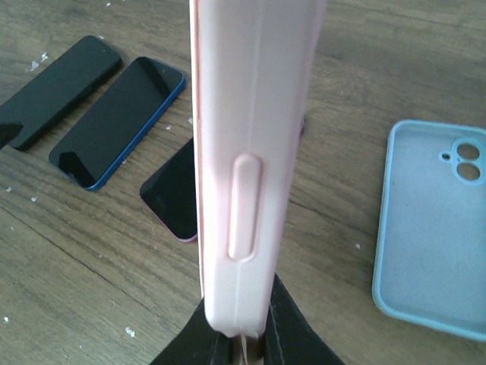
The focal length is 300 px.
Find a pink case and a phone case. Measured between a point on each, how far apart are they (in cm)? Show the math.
Pink case: at (254, 47), depth: about 3.3 cm
Phone case: at (429, 280), depth: about 19.8 cm
Difference in the image plane: about 15.0 cm
Depth difference = 19.8 - 3.3 = 16.5 cm
Distance = sqrt(difference in the image plane^2 + depth difference^2) = sqrt(15.0^2 + 16.5^2) = 22.3 cm
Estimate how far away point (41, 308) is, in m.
0.234
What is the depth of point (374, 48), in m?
0.290
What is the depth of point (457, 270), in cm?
19.8
